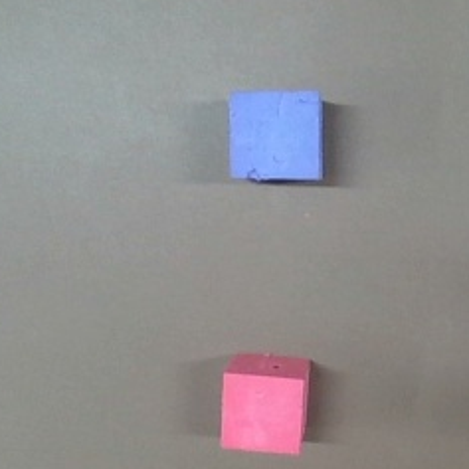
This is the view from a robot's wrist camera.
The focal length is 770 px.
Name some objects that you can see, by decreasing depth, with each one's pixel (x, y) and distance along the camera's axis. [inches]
pink cube: [266, 396], 22.3 in
blue cube: [274, 135], 20.7 in

